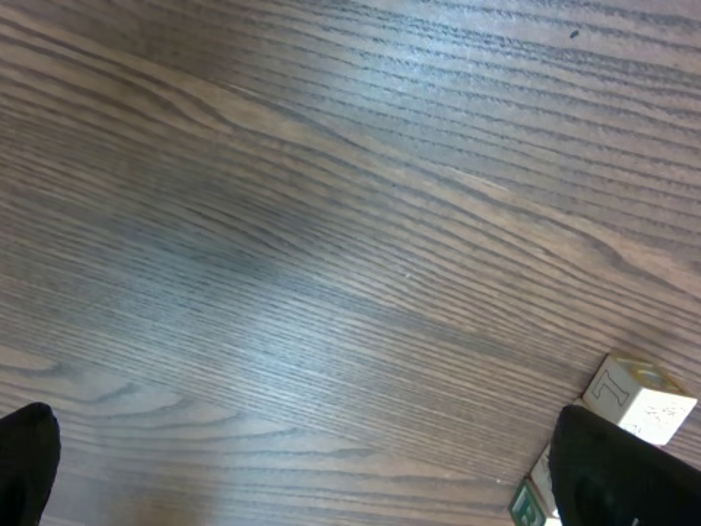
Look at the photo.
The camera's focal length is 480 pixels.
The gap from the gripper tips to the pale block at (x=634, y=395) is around 214mm.
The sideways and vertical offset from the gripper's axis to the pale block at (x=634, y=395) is 165mm right and 86mm down.
